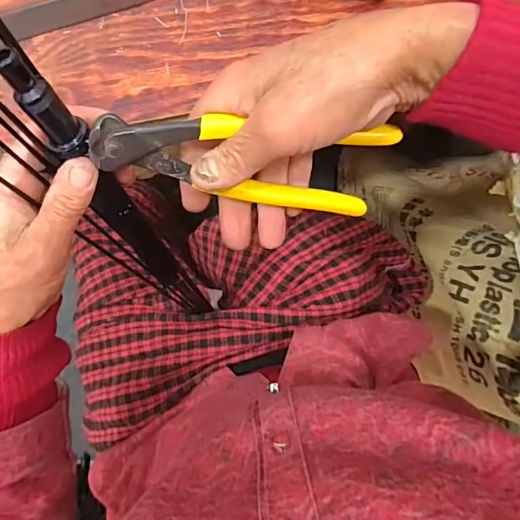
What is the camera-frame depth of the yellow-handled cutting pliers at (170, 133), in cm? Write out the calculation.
Opposite edges: (95, 121), (397, 143)
Physical size parallel to the image plane ≈ 17.2 cm
Apparent size = √((397 - 95)² + (143 - 121)²) = 303 px
Focal length ≈ 460 px
Depth = focal length · physical size / apparent size = 460 · 17.2 / 303 = 26.1 cm
